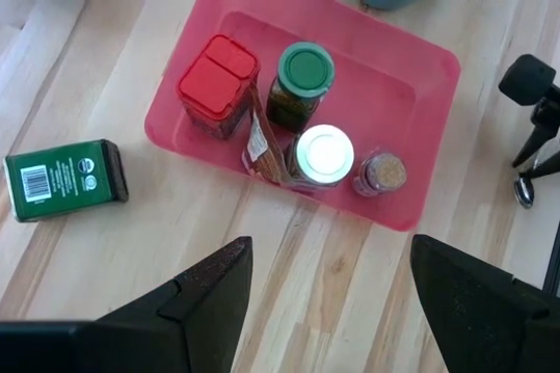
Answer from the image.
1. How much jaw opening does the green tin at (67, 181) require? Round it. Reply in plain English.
Around 6 cm across.
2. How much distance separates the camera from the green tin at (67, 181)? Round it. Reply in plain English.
Roughly 29 cm from the viewpoint.
